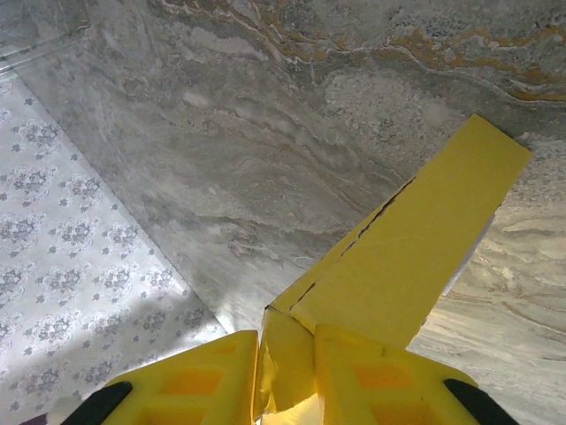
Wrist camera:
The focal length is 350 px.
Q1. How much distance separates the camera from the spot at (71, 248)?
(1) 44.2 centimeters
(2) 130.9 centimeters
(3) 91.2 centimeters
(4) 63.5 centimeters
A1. (4)

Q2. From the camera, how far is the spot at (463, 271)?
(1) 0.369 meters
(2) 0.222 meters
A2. (2)

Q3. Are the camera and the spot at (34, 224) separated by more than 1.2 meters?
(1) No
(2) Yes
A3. (1)

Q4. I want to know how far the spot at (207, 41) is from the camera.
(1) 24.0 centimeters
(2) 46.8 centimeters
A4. (1)

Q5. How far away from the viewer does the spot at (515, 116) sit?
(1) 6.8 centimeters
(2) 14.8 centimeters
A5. (2)

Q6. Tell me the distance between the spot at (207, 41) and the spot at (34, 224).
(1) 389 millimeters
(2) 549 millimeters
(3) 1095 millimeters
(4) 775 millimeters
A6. (2)

